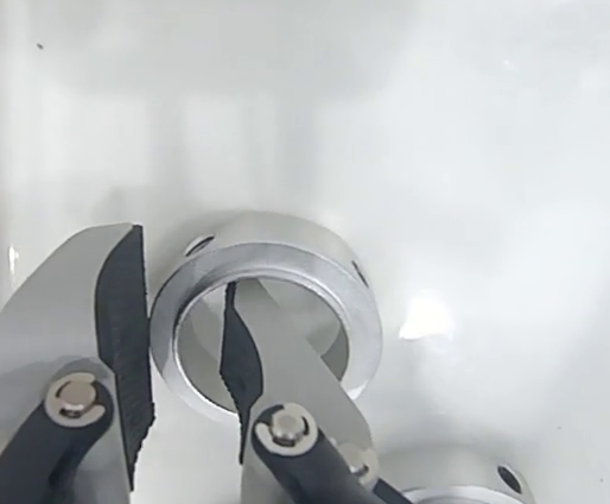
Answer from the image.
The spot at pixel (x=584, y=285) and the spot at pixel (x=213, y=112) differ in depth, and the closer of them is the spot at pixel (x=213, y=112).
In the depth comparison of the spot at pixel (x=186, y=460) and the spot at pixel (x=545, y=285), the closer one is the spot at pixel (x=545, y=285).
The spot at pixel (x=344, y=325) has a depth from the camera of 12.3 cm.
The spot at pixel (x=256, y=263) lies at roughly 11.6 cm from the camera.
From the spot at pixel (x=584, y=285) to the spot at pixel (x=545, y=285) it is 0.8 cm.
